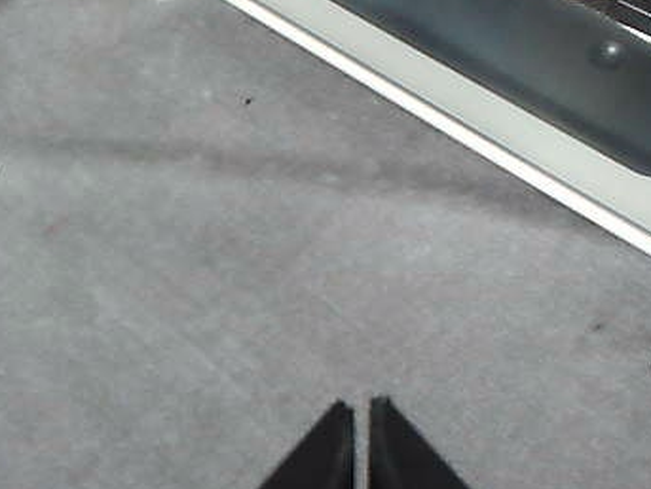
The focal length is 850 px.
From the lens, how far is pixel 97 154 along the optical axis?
414 millimetres

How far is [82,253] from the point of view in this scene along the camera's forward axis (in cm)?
39.2

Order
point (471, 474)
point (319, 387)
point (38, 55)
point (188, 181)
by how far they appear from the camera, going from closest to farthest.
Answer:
point (471, 474), point (319, 387), point (188, 181), point (38, 55)

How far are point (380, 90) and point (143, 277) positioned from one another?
13.6cm

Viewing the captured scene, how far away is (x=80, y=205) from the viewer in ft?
1.322

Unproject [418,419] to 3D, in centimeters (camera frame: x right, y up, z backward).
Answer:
(3.7, -6.9, -33.7)

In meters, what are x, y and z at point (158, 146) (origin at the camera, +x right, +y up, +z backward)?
(-0.080, 0.047, -0.411)

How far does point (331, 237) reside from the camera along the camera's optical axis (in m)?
0.377

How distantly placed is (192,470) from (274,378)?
0.048 meters

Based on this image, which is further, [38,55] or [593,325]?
[38,55]

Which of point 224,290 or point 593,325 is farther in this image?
point 224,290

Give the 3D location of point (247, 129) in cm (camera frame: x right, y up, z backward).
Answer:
(-3.7, 5.5, -40.8)

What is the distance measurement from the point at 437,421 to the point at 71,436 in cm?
14.9

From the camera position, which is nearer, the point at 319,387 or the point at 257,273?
the point at 319,387

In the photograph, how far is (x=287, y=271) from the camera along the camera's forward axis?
37.3cm

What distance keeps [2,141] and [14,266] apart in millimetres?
70

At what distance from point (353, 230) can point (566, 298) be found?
9.5cm

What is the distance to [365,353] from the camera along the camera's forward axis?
0.352 meters

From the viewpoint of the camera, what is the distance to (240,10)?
43.9 centimetres

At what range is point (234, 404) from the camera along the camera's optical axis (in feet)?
1.152

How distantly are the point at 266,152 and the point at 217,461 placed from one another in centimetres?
14.2

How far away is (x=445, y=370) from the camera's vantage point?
0.344 meters

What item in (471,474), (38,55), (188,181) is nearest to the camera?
(471,474)
